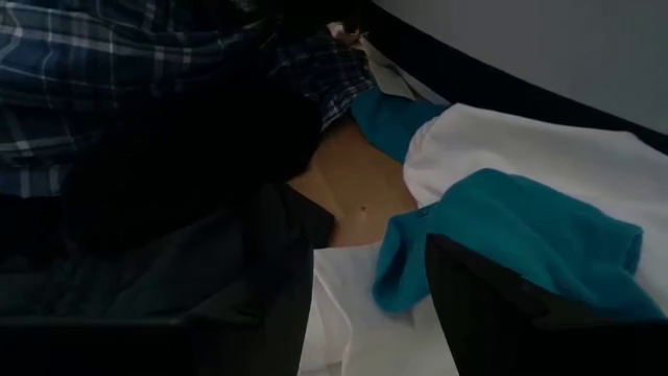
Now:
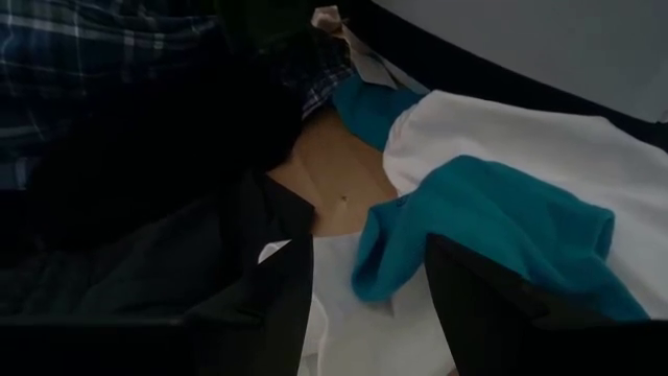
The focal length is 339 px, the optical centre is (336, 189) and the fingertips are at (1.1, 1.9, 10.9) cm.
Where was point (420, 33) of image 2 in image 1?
[440, 47]
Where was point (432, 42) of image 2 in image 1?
[453, 55]
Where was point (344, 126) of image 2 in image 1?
[364, 137]
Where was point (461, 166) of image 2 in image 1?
[484, 179]
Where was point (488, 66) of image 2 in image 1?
[510, 79]
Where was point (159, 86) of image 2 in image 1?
[186, 100]
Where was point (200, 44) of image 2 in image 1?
[226, 58]
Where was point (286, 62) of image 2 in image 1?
[307, 73]
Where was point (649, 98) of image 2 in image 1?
out of view
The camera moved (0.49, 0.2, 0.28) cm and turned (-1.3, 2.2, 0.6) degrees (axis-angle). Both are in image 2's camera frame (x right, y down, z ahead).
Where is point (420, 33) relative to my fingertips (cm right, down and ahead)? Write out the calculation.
Same point in image 1: (440, 47)
Lens distortion: small
With the camera's turn undone = (440, 47) rotated by (1.3, -2.2, -0.6) degrees = (425, 38)
Disparity in x = 425 - 420 = 5 px, too small to triangulate
Estimated depth ≈ 23.9 cm
Right of the camera = (x - centre x) × depth / focal length = (420 - 336) × 23.9 / 339 = 5.9 cm
Down from the camera = (y - centre y) × depth / focal length = (33 - 189) × 23.9 / 339 = -11.0 cm
Offset = (right, down, depth) - fingertips = (5.9, -11.0, 23.9) - (1.1, 1.9, 10.9) = (4.8, -12.9, 13.0) cm
Is that point where the fingertips would close? no
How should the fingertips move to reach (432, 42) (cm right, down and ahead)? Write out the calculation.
Same point in image 1: (453, 55)
Lens distortion: small
With the camera's turn undone = (453, 55) rotated by (1.3, -2.2, -0.6) degrees = (438, 47)
Disparity in x = 438 - 432 = 6 px, too small to triangulate
Estimated depth ≈ 22.9 cm
Right of the camera = (x - centre x) × depth / focal length = (432 - 336) × 22.9 / 339 = 6.5 cm
Down from the camera = (y - centre y) × depth / focal length = (42 - 189) × 22.9 / 339 = -9.9 cm
Offset = (right, down, depth) - fingertips = (6.5, -9.9, 22.9) - (1.1, 1.9, 10.9) = (5.4, -11.8, 12.0) cm
Is that point where the fingertips would close? no
